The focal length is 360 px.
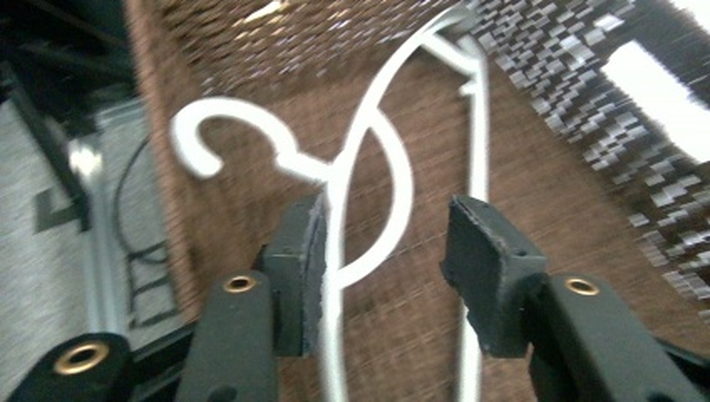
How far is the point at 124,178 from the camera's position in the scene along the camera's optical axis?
105.7cm

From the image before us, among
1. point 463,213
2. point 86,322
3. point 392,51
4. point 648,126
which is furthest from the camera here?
point 86,322

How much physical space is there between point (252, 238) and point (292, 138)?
0.09 metres

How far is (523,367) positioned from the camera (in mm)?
225

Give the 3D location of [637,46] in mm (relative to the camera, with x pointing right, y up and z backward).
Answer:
(169, 93, -216)

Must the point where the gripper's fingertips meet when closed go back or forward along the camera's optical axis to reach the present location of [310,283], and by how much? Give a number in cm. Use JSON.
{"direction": "back", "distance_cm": 3.0}

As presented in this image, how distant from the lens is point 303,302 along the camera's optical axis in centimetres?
7.7

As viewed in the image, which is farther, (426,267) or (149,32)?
(426,267)

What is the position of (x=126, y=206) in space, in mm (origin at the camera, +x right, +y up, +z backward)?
(-645, -16, -1018)

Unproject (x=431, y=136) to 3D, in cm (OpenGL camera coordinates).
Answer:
(6.1, 5.2, -29.4)

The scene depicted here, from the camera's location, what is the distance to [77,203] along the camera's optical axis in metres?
0.99

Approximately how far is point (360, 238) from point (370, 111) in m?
0.11

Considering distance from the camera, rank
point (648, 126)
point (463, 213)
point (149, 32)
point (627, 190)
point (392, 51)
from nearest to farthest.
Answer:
point (463, 213) < point (149, 32) < point (648, 126) < point (627, 190) < point (392, 51)

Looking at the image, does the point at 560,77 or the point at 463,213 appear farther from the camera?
the point at 560,77

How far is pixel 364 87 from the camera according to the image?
0.31 metres

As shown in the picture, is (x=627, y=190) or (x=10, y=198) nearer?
(x=627, y=190)

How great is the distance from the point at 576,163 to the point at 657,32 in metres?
0.10

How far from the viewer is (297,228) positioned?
87mm

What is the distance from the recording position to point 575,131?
0.932ft

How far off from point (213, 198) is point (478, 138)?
200mm

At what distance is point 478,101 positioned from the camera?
293 mm

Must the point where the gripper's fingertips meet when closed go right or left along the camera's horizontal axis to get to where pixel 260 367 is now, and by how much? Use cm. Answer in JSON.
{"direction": "left", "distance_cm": 2.3}

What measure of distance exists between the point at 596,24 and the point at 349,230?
0.695ft

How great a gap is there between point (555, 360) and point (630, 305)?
0.769 feet

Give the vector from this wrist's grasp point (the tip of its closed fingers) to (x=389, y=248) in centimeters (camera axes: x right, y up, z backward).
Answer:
(1.4, -2.5, -13.7)

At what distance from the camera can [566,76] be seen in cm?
27.0

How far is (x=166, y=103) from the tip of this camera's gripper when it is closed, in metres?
0.14
